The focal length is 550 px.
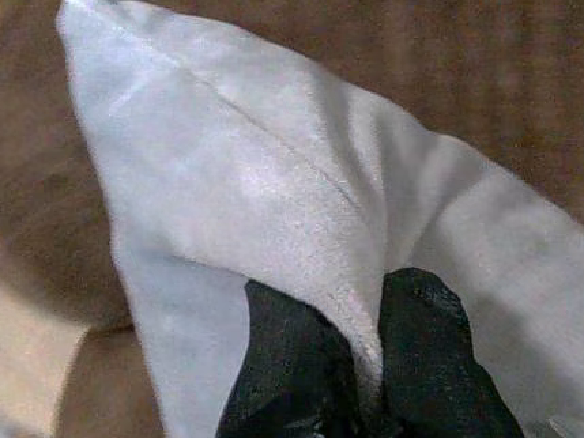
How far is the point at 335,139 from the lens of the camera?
9.5cm

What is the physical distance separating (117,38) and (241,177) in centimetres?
7.8

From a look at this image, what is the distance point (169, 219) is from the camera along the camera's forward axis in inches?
4.38

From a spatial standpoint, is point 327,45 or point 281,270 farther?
point 327,45

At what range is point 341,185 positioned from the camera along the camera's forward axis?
8.4cm

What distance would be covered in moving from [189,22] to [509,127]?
0.851 feet

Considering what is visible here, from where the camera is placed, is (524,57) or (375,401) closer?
(375,401)

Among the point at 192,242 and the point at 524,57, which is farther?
the point at 524,57

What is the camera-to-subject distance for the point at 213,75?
11.7 centimetres

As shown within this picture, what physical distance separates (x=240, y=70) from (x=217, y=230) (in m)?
0.040

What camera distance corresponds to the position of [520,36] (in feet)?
1.052

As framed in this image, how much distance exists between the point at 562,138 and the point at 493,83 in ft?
0.177

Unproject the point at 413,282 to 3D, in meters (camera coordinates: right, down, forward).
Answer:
(0.016, 0.009, 0.074)

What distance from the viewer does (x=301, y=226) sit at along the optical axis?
0.254 feet

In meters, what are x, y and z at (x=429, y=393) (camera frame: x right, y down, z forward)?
(0.016, 0.020, 0.062)

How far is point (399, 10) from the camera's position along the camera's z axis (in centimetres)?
35.8

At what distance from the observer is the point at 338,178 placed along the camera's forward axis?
84mm
